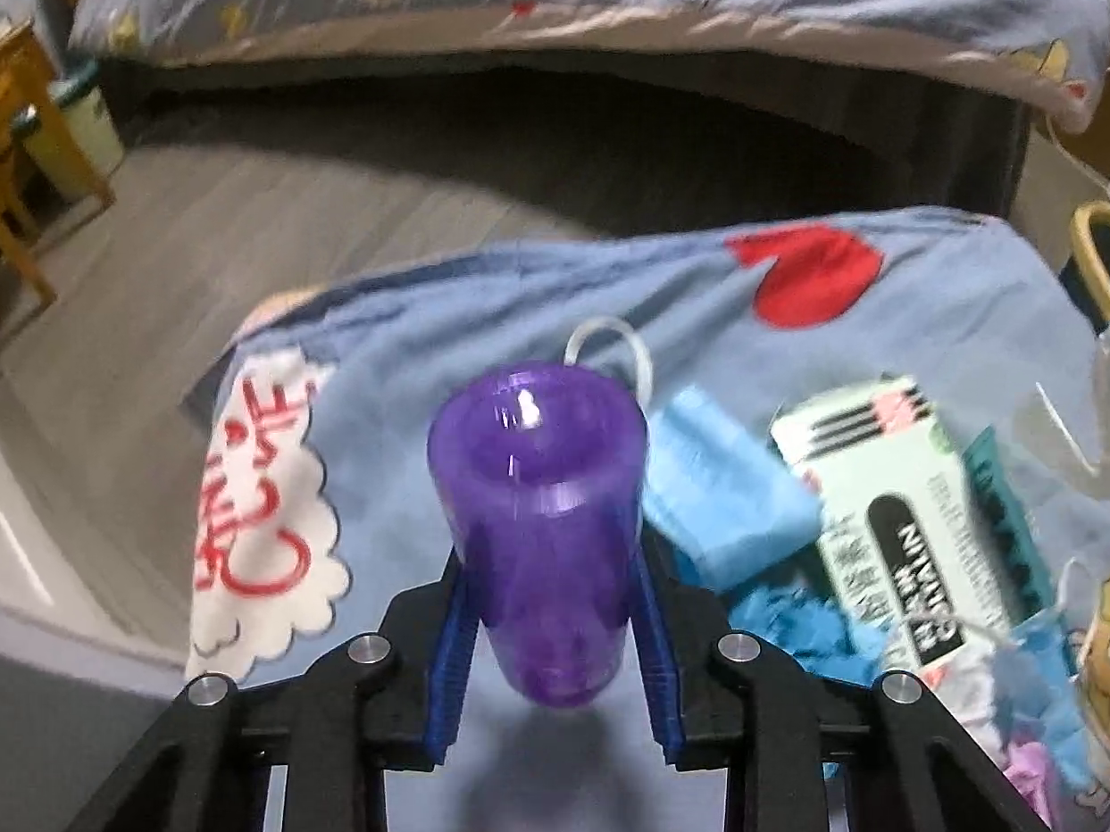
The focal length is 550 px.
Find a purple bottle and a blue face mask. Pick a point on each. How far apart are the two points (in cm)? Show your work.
Purple bottle: at (538, 526), depth ~ 7.6 cm
Blue face mask: at (723, 508), depth ~ 16.6 cm
Offset in the image plane ~ 5.7 cm
Depth offset = 16.6 - 7.6 = 9.0 cm
Straight-line distance = sqrt(offset in the image plane**2 + depth offset**2) = sqrt(5.7**2 + 9.0**2) = 10.7 cm
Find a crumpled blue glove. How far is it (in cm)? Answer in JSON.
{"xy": [790, 623], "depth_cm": 15.9}
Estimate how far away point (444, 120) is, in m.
0.774
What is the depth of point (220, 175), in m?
0.783
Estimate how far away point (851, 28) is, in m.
0.325
